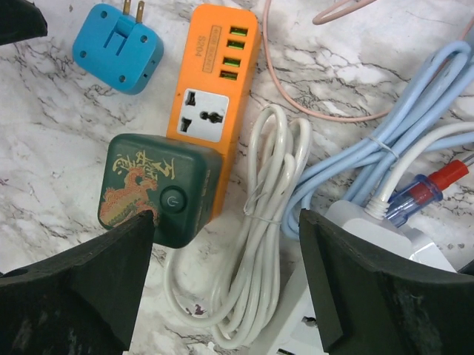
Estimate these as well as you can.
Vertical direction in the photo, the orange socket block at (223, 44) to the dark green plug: down.
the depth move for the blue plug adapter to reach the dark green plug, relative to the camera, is closer
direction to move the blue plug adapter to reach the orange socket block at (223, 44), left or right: right
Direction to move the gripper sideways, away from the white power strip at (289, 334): left.
